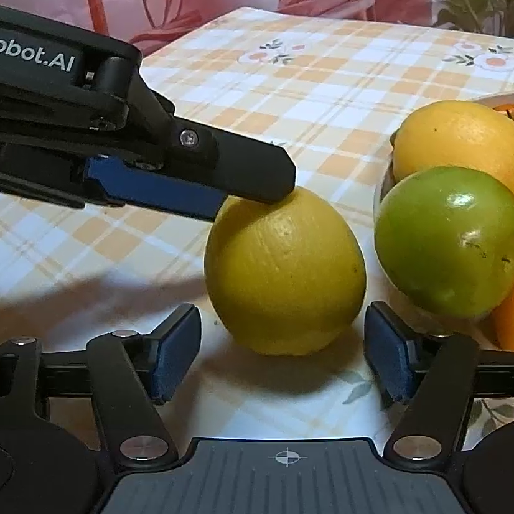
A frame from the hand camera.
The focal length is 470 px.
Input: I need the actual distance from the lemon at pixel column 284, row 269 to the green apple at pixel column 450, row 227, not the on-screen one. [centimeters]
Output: Straight-line distance, the lemon at pixel column 284, row 269 to the green apple at pixel column 450, row 227: 4.7 centimeters.
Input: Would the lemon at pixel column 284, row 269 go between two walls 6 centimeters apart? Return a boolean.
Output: true
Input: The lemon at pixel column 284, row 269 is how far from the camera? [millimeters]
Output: Measured from the camera, the lemon at pixel column 284, row 269 is 125 millimeters away.
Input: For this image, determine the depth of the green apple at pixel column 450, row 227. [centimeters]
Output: Along the camera's viewing axis, the green apple at pixel column 450, row 227 is 12.3 centimeters out.
